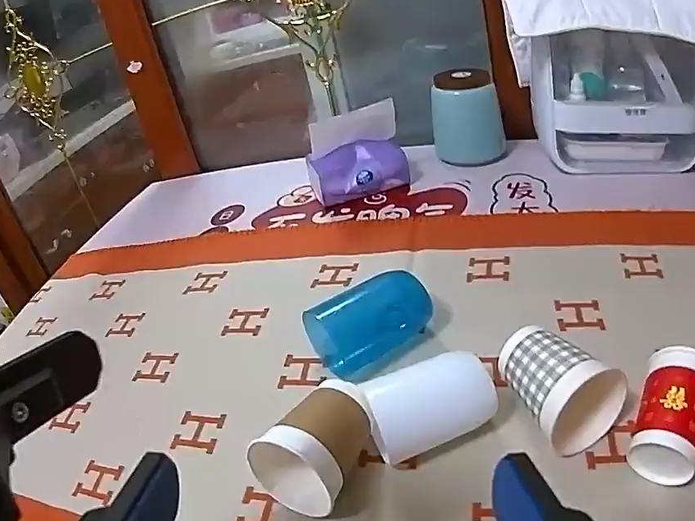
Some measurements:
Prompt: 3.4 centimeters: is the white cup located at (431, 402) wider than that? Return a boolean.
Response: True

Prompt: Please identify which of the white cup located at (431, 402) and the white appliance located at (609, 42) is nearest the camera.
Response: the white cup

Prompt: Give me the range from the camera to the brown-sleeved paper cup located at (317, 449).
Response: Maybe 31.6 centimeters.

